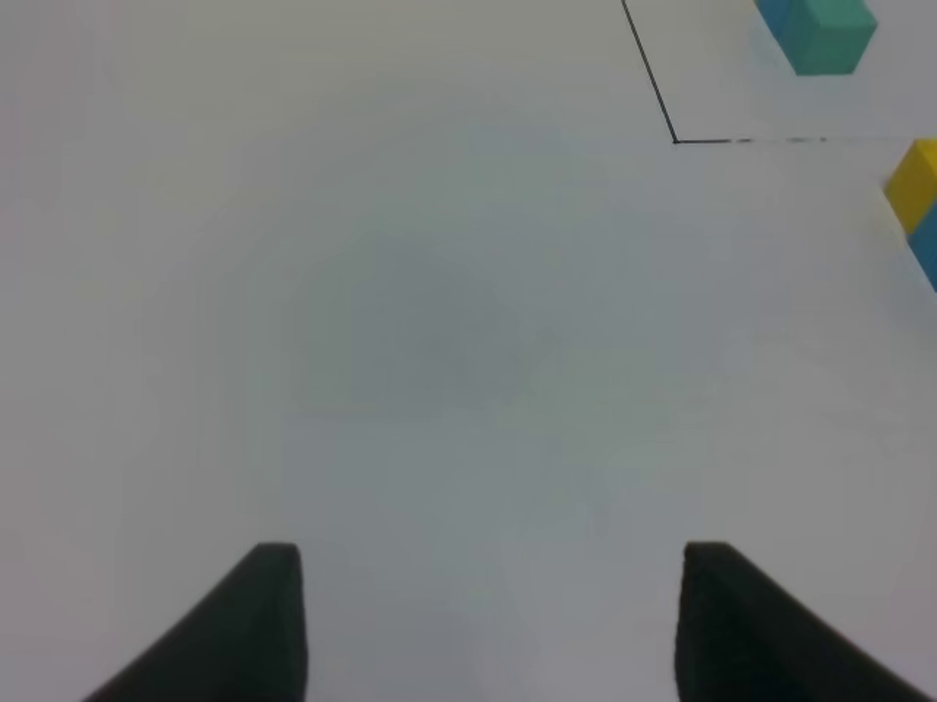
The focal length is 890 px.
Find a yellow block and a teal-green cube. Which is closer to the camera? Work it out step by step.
Yellow block: at (912, 186), depth ≈ 49.7 cm
Teal-green cube: at (827, 32), depth ≈ 56.8 cm
Comparison: 49.7 < 56.8
Closer to the camera: yellow block
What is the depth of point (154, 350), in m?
0.422
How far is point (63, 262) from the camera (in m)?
0.453
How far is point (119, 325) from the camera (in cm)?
43.0
